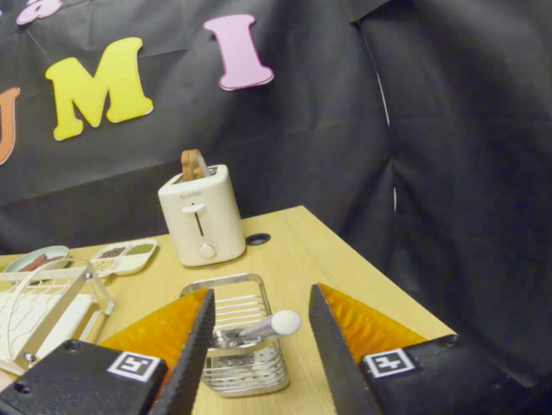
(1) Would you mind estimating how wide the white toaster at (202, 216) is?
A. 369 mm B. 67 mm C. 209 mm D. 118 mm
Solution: D
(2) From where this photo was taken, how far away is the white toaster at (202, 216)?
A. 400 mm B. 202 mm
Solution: A
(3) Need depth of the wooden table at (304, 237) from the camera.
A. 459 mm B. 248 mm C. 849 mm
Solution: A
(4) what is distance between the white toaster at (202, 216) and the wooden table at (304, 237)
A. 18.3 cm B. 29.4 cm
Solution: A
